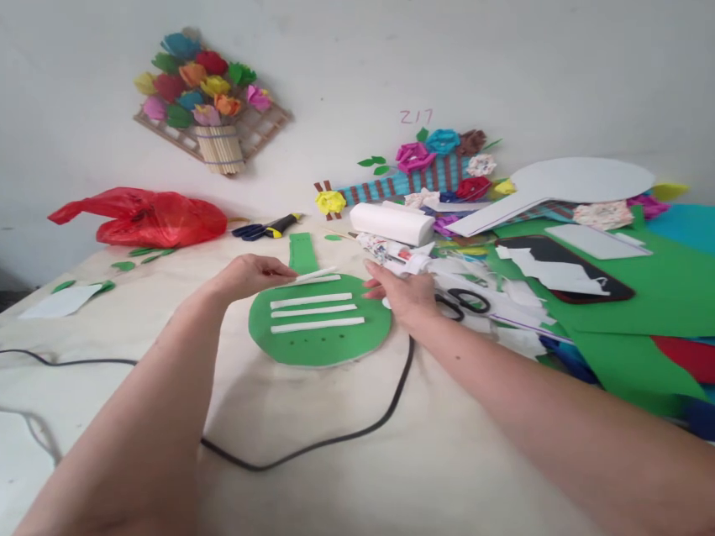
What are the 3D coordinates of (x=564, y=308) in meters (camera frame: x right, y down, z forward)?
(0.237, 0.061, 0.346)

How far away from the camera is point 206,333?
23.4cm

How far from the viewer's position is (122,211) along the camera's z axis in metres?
0.51

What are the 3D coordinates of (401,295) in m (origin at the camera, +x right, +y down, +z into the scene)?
(0.047, 0.040, 0.297)

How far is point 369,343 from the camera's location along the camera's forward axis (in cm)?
31.7

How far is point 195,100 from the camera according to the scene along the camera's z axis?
1.353 feet

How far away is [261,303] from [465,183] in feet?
1.78

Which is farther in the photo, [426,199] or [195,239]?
[426,199]

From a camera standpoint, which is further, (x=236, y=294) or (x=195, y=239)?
(x=195, y=239)

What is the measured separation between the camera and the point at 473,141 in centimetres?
55.1

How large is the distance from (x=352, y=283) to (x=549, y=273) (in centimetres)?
25.7

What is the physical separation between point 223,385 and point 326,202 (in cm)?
48.9

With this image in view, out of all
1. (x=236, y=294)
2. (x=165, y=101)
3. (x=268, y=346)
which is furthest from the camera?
(x=165, y=101)

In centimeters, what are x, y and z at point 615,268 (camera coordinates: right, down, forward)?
(32.2, 0.0, 38.4)

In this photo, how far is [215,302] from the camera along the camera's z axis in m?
0.25

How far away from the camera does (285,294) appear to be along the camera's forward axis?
1.253 ft

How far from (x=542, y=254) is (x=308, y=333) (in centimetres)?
35.7

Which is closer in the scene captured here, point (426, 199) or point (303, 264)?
point (303, 264)

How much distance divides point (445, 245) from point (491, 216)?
0.10 meters

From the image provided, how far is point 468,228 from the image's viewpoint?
0.46 metres

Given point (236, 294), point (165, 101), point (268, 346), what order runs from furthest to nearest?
point (165, 101)
point (268, 346)
point (236, 294)

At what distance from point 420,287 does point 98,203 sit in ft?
2.28

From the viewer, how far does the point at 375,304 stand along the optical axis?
360 millimetres
